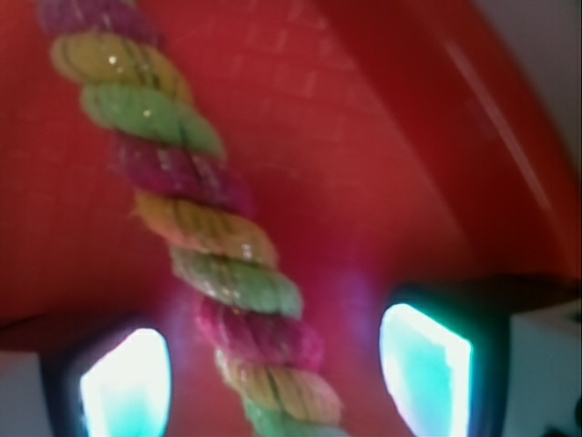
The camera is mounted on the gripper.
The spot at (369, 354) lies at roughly 6.6 centimetres from the camera.
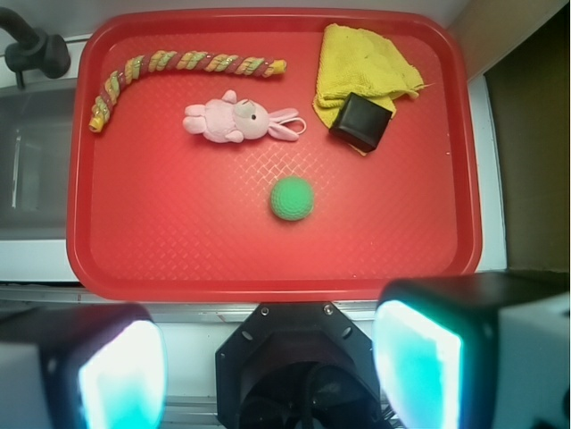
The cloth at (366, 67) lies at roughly 28.2 centimetres from the camera.
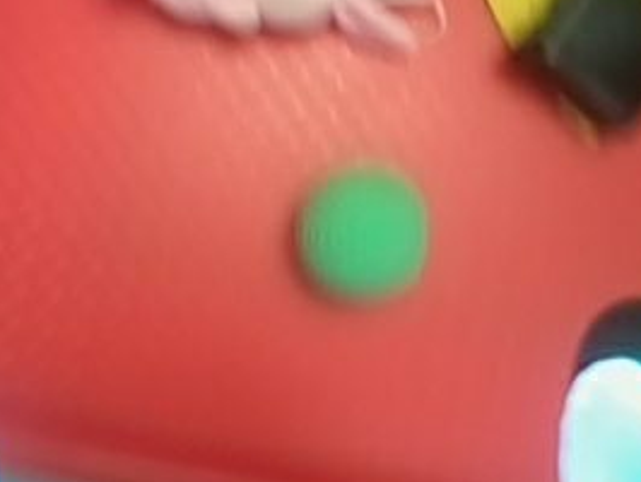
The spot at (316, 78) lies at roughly 26.5 centimetres from the camera.
